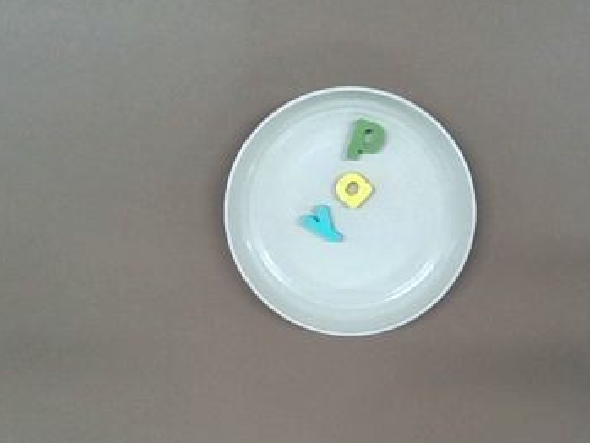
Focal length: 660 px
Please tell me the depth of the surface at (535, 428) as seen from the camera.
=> 0.561 m.
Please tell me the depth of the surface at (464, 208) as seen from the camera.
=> 0.512 m.
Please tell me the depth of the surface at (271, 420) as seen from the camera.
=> 0.585 m.
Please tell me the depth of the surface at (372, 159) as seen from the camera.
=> 0.526 m.
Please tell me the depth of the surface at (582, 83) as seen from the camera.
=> 0.503 m.
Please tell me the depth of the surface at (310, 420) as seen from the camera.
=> 0.581 m.
